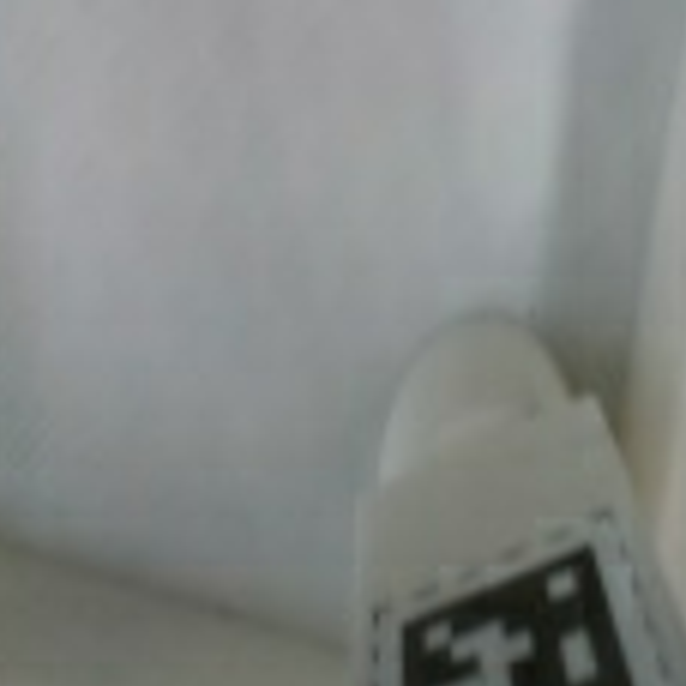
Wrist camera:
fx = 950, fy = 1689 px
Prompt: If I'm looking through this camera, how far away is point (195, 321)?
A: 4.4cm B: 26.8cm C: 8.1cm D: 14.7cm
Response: D: 14.7cm

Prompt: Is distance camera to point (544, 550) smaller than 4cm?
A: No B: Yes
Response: A: No

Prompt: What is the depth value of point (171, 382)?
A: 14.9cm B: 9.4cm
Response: A: 14.9cm

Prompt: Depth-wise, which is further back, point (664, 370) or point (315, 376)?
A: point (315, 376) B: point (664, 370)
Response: A: point (315, 376)

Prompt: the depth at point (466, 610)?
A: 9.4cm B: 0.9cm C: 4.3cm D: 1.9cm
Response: A: 9.4cm

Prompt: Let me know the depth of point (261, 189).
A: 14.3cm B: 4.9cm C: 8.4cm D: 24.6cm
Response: A: 14.3cm

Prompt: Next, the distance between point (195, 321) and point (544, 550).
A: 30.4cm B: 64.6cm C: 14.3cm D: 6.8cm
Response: D: 6.8cm

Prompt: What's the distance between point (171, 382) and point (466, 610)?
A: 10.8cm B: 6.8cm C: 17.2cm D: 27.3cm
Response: B: 6.8cm

